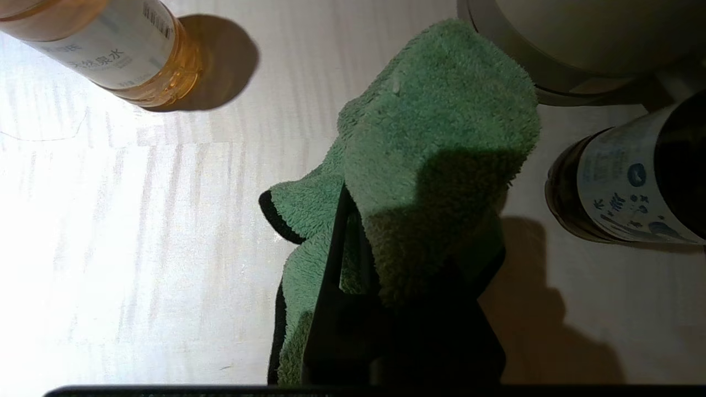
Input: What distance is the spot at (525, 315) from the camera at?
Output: Approx. 233 mm.
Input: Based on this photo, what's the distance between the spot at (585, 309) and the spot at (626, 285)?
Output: Approx. 31 mm.
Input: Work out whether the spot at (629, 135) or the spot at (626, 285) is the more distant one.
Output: The spot at (626, 285).
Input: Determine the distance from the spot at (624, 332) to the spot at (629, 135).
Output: Approx. 143 mm.
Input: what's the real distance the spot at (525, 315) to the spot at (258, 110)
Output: Approx. 230 mm.
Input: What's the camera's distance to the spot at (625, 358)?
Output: Approx. 228 mm.
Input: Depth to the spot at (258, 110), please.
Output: Approx. 254 mm.
